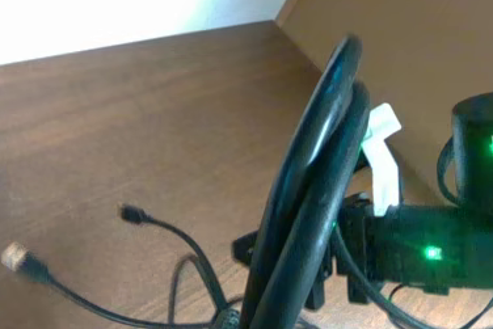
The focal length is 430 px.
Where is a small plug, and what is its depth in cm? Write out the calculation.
Position in the image: (20, 261)
Opposite edges: (6, 249), (45, 283)
Span in the image = sqrt((45 - 6)^2 + (283 - 249)^2) = 52 px
True span ≈ 5.4 cm
Depth = focal length * true span / span in the image = 430 * 5.4 / 52 = 44.7 cm
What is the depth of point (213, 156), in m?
0.664
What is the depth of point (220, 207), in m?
0.613
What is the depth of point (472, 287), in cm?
27.3
